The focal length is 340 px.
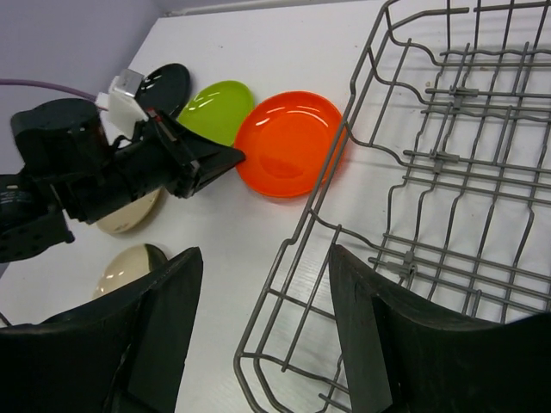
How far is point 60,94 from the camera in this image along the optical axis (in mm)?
692

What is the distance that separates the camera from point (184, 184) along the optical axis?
0.40m

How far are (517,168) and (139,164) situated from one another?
0.38m

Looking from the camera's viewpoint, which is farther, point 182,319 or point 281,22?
point 281,22

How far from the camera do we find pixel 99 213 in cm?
34.5

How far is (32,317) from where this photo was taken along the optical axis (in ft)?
1.87

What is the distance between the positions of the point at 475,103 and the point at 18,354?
17.22 inches

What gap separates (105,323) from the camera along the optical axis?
0.226ft

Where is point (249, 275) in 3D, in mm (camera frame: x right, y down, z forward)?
(-34, 82, 418)

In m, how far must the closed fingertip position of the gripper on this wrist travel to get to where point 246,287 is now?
0.28

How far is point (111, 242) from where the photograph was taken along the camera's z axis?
1.815 ft

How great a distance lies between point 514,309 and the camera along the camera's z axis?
11.30 inches

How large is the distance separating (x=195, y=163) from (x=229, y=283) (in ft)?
0.51

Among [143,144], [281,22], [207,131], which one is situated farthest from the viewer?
[281,22]

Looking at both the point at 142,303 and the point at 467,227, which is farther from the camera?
the point at 467,227

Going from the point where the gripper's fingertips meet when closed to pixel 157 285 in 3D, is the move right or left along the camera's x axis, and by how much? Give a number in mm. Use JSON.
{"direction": "left", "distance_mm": 29}

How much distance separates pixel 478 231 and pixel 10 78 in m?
0.79

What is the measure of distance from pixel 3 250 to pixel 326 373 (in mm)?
322

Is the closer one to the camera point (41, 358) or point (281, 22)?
point (41, 358)

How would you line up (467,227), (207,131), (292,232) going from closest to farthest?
(467,227) → (292,232) → (207,131)

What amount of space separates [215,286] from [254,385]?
127mm

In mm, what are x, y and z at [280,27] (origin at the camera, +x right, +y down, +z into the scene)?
(5, -312, 580)

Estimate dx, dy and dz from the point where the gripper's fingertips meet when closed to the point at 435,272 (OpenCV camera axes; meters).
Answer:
(0.157, 0.042, 0.176)

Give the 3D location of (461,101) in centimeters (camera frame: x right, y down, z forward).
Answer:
(20.9, -12.2, 38.0)

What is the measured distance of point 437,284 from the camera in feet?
1.05

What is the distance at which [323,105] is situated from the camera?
17.40 inches

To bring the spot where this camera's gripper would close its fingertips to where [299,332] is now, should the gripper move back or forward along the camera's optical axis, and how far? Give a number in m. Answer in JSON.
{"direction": "forward", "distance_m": 0.210}
